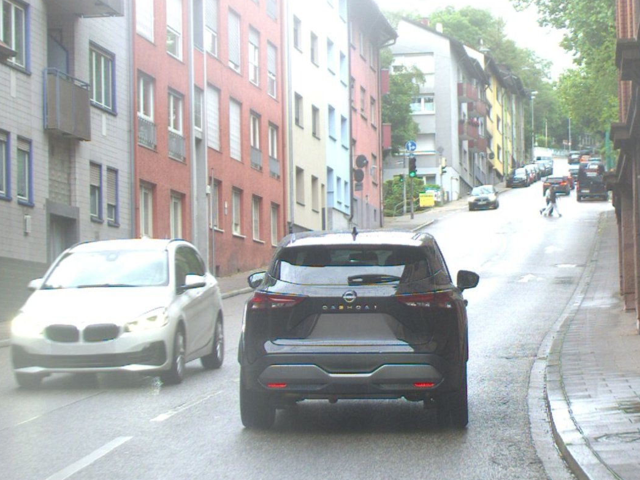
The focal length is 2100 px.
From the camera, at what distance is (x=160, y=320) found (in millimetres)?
22424

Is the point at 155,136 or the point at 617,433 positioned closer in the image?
the point at 617,433

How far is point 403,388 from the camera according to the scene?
15.7 meters

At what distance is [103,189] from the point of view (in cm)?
4678

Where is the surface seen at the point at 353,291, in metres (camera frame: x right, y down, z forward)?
(0.25, 0.38, 15.74)

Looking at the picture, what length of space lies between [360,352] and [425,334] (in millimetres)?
507

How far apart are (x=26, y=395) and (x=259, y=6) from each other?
4586 centimetres

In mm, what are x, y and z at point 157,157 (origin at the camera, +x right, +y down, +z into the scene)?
(-4003, -2029, 51690)

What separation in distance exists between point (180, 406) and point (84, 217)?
27021mm

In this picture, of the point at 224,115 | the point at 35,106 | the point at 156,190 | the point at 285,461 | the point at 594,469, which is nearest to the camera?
the point at 594,469

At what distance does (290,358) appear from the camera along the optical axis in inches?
622

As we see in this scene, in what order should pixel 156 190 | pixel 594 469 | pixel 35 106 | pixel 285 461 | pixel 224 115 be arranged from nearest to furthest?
pixel 594 469 → pixel 285 461 → pixel 35 106 → pixel 156 190 → pixel 224 115

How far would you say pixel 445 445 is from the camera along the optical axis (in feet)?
51.4

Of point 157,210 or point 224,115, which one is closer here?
point 157,210

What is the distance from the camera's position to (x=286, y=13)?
7136cm

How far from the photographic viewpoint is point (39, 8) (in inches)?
1679

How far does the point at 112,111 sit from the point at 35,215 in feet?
22.7

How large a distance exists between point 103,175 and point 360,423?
3163 cm

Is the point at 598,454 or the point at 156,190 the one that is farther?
the point at 156,190

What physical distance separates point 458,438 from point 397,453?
2.33ft

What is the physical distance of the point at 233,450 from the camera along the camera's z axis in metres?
15.6

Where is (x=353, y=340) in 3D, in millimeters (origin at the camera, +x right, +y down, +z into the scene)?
(249, 750, 15735)

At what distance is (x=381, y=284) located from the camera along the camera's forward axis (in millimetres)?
15777
